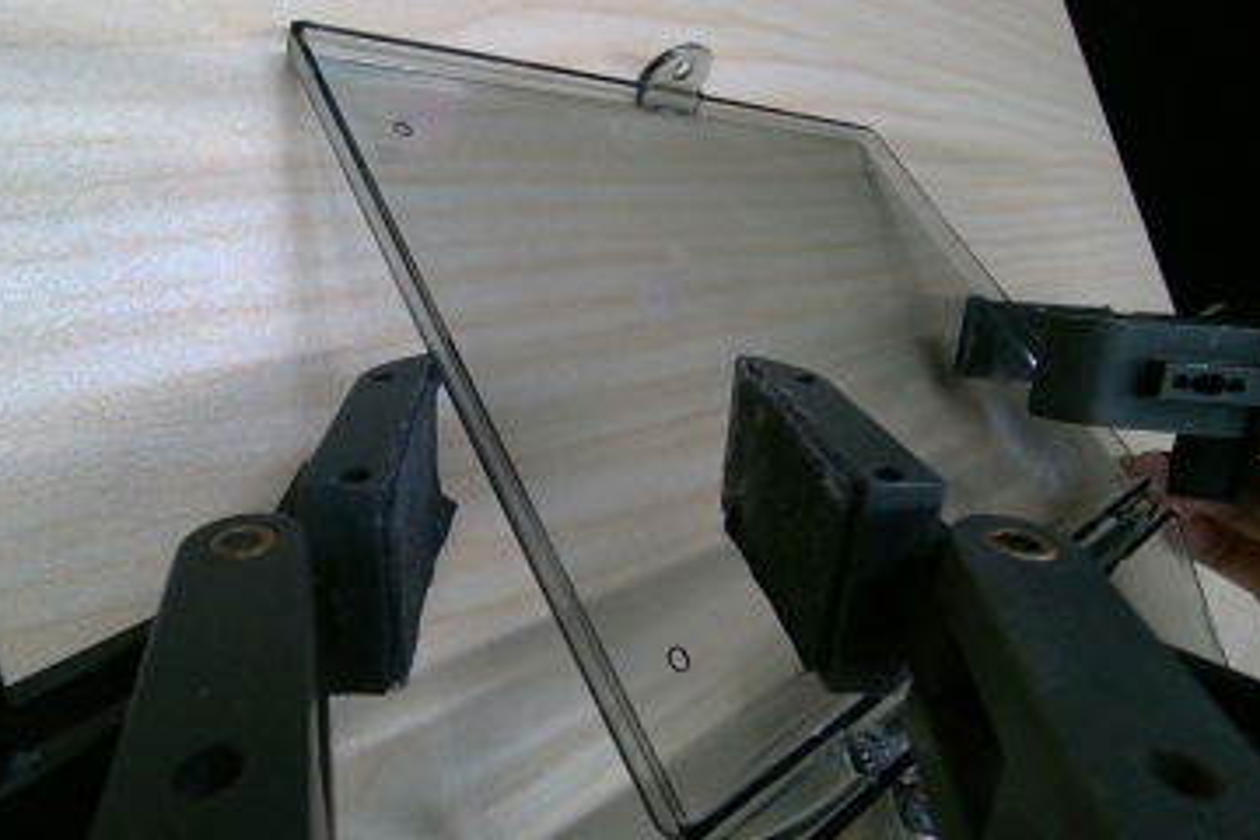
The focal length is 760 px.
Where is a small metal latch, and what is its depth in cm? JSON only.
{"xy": [673, 78], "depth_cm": 17.0}
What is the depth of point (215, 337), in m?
0.10
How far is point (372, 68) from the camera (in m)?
0.13
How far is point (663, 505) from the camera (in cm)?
14.6
